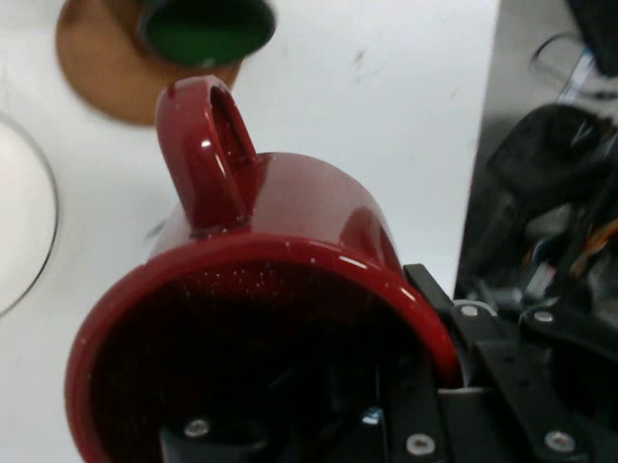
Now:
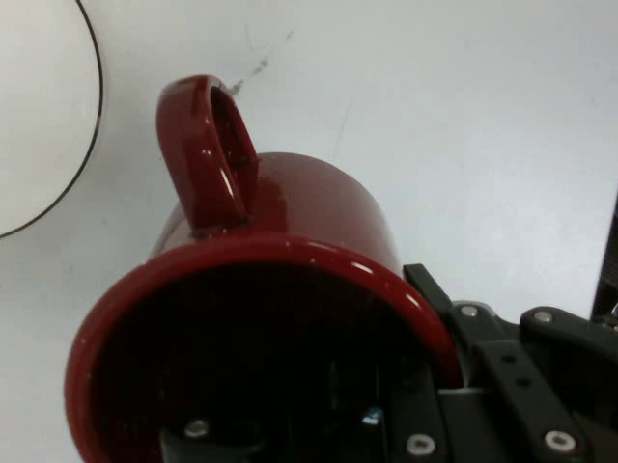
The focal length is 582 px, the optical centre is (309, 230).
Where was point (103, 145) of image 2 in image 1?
[55, 263]
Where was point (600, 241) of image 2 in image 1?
hidden
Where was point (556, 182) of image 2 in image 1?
hidden
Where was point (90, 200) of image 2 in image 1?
[39, 306]
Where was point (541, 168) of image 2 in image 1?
hidden
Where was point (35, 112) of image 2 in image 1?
[3, 237]
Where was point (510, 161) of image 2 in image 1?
hidden
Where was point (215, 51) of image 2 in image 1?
[149, 195]
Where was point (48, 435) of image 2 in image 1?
out of view
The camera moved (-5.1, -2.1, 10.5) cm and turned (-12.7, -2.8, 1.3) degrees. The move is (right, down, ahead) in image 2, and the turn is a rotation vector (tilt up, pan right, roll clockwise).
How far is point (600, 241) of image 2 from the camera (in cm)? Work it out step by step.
Match in image 1: hidden, so can't triangulate
Depth ≈ 35.4 cm
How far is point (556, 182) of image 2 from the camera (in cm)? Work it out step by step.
Match in image 1: hidden, so can't triangulate
Depth ≈ 35.3 cm
